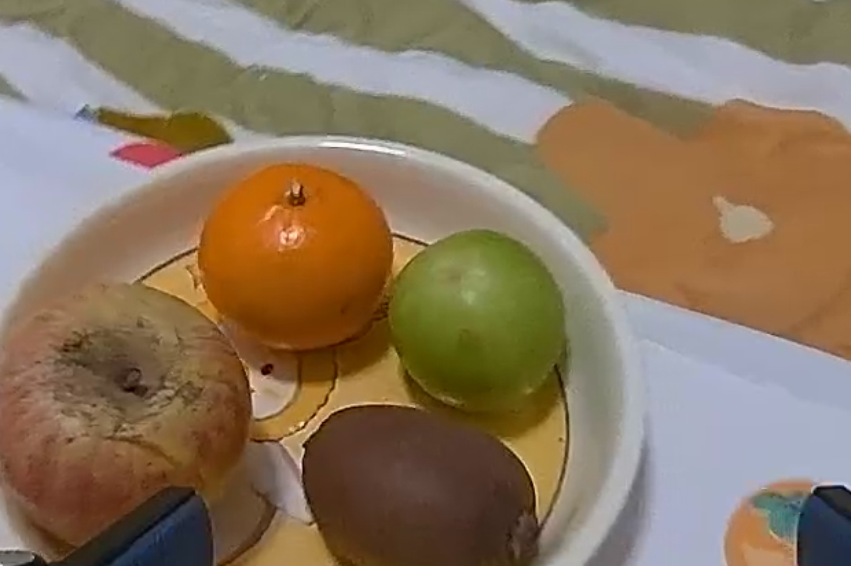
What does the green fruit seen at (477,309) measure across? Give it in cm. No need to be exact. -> 5
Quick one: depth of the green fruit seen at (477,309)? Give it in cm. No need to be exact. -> 29
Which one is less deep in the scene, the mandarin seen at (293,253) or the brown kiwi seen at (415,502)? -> brown kiwi
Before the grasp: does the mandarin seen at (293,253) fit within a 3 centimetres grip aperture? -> No.
